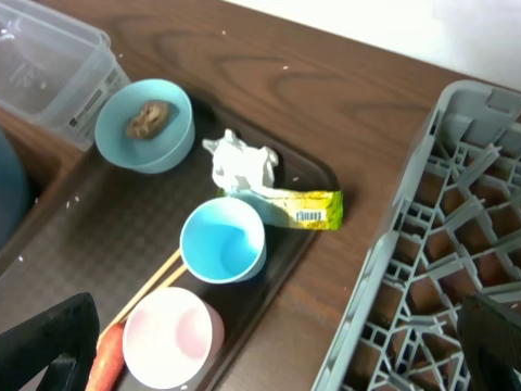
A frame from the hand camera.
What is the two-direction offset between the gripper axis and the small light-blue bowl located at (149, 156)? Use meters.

The gripper should go 0.170 meters left and 0.073 meters down.

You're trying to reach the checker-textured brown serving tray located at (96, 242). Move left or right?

Easy: left.

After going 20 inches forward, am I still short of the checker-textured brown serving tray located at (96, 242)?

No.

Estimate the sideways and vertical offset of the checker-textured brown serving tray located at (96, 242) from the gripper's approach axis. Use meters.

Move 0.222 meters left and 0.156 meters down.

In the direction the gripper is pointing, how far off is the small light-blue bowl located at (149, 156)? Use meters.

I'd say 0.356 meters.

